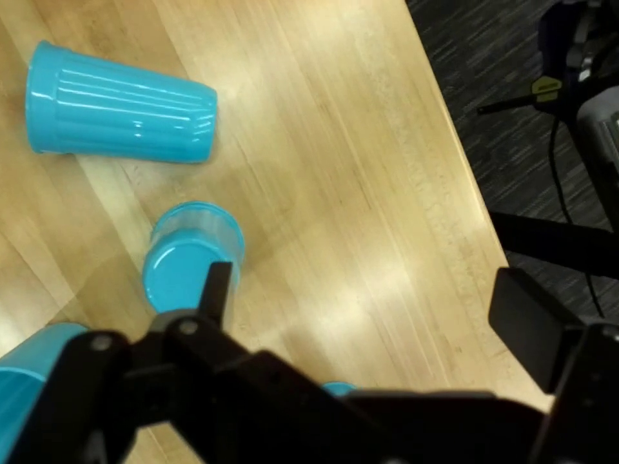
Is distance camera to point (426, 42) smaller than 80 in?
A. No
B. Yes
B
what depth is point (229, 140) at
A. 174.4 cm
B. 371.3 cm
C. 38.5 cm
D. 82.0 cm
C
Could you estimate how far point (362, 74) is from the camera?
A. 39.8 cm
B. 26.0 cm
A
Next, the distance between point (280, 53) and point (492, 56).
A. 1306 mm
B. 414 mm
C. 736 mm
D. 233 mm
A
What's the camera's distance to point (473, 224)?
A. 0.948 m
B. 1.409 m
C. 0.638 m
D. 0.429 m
D
